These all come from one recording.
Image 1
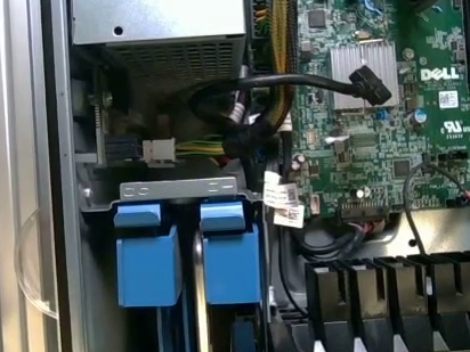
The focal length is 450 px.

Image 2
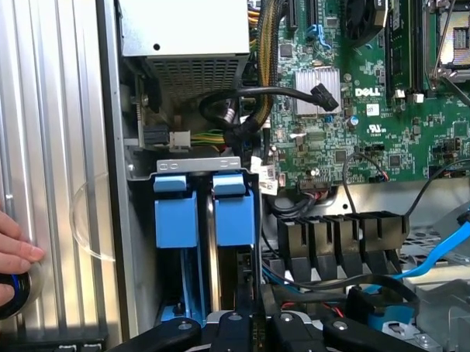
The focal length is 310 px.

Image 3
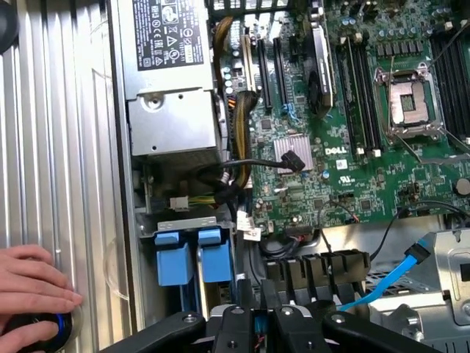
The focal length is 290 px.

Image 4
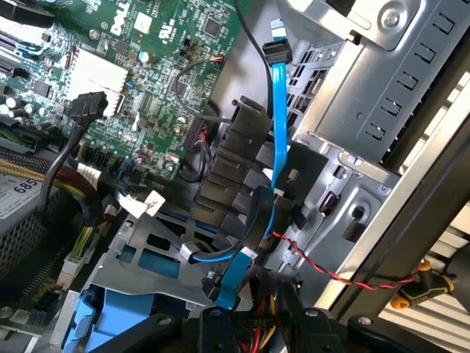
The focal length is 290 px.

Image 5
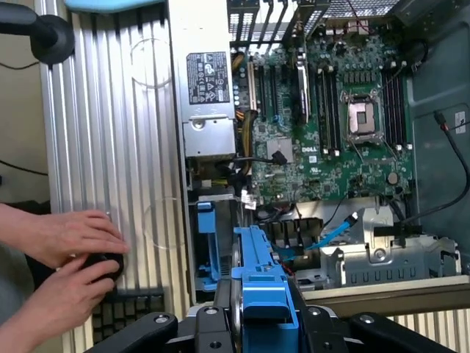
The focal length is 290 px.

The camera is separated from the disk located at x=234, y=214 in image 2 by 6.1 in.
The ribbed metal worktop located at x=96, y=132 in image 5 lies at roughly 20.4 in from the camera.
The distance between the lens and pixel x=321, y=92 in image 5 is 20.0 in.
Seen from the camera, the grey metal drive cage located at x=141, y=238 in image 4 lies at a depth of 8.8 in.
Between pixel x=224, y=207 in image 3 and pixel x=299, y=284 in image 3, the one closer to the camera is pixel x=299, y=284 in image 3.
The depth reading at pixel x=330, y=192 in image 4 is 8.5 in.
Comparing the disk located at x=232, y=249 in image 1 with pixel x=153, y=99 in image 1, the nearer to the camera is the disk located at x=232, y=249 in image 1.
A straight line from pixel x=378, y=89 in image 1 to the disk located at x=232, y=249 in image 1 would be 5.4 in long.
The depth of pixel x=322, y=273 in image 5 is 17.3 in.
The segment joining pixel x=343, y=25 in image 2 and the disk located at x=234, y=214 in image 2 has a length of 9.8 in.
